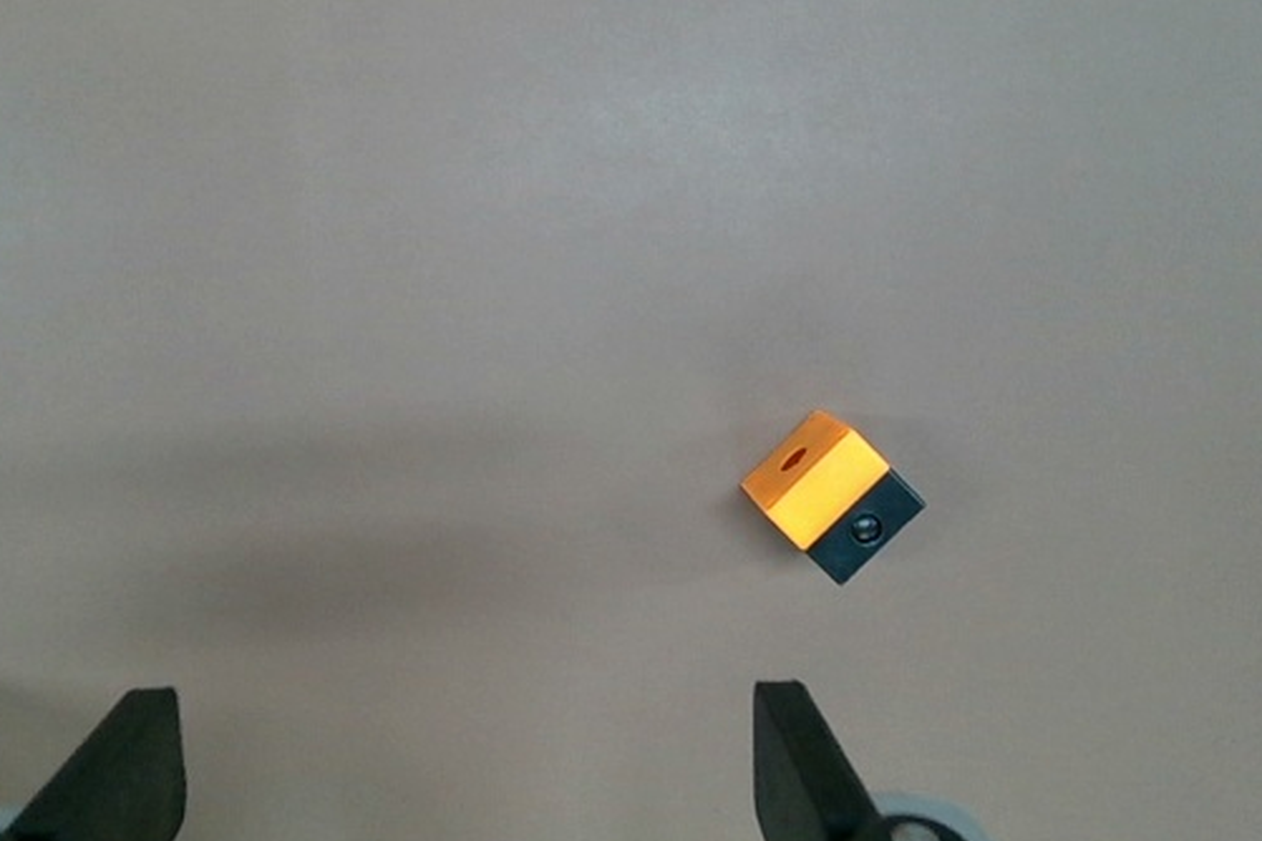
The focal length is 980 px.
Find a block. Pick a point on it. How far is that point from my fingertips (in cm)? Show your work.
Where the fingertips would meet: pixel (468, 698), depth: about 16.4 cm
Block: pixel (824, 484), depth: about 56.9 cm
Ahead = object depth - fingertip depth = 56.9 - 16.4 = 40.5 cm
Right of the fingertips: about 18.2 cm
Down from the fingertips: about 2.3 cm
Straight-line distance = sqrt(ahead^2 + right^2 + down^2) = sqrt(40.5^2 + 18.2^2 + 2.3^2) = 44.5 cm
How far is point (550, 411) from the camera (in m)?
0.64
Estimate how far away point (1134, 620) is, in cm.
65.5
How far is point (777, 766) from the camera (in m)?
0.13
